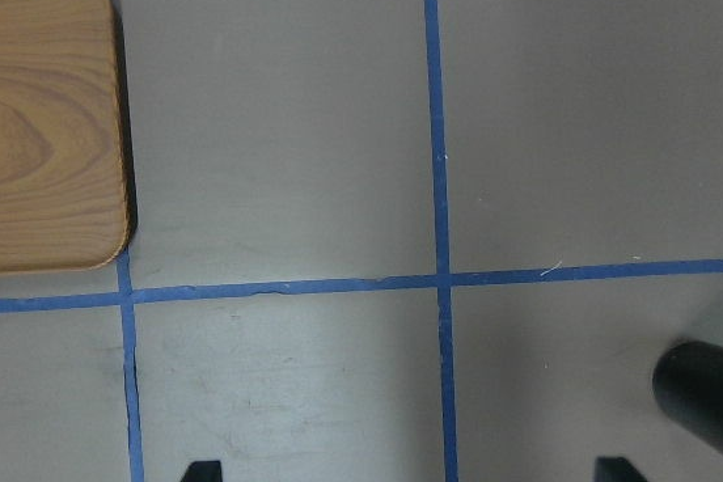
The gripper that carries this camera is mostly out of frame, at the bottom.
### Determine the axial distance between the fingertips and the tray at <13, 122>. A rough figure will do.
31 centimetres

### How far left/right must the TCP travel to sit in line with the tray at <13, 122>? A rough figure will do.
27 centimetres left

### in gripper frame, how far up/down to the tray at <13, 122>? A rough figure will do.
13 centimetres up

